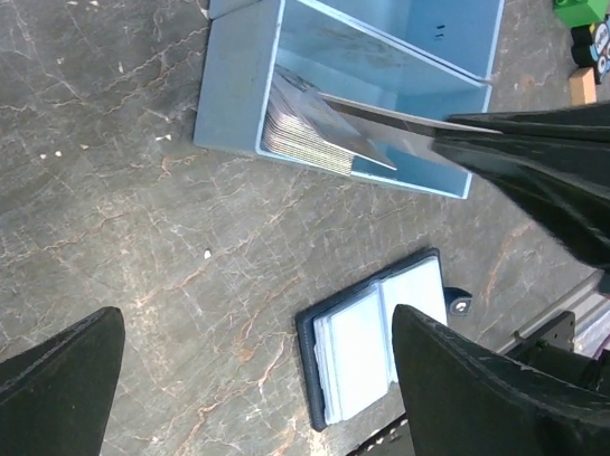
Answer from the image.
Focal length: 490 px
Query: Is the light-blue tray near (298, 45) on the gripper's line, within 1 cm? Write 1 for yes and 0 for no.
Result: 0
Query: Would the gripper still be short of the light-blue tray near (298, 45) after advancing 9 cm in the direction it points? Write 1 for yes and 0 for no.
Result: 1
